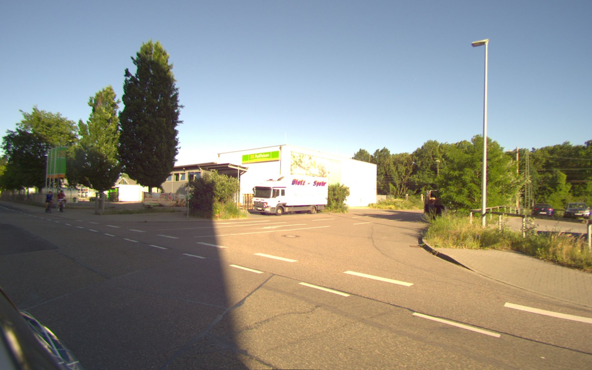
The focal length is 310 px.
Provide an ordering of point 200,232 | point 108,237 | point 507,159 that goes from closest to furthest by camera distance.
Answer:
point 108,237 → point 200,232 → point 507,159

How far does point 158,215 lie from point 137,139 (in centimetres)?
635

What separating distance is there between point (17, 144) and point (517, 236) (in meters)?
52.1

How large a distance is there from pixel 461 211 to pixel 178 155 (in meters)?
24.2

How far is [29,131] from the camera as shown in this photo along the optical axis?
41582 millimetres

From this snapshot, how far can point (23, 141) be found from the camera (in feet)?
128

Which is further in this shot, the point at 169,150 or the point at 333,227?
the point at 169,150

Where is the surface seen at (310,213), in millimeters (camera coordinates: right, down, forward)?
(1841, 2781, 30046)

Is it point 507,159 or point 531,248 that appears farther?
point 507,159

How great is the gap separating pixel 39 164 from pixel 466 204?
2082 inches

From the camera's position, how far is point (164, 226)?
1967 centimetres

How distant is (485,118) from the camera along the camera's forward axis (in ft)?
45.2

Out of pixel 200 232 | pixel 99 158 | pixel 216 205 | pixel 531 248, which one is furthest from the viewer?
pixel 99 158

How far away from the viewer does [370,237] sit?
45.8ft

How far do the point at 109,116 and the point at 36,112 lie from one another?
1639 centimetres

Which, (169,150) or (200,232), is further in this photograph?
(169,150)

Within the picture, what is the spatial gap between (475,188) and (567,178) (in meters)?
84.9

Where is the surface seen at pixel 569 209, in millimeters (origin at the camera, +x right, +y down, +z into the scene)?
(26631, 2406, 29458)

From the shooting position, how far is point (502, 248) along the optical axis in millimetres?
9651

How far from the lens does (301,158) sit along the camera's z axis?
41.3m

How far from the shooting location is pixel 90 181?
111 ft

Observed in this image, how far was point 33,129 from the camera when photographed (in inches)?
1605

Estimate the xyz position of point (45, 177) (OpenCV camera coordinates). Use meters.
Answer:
(-32.52, -0.87, 40.67)
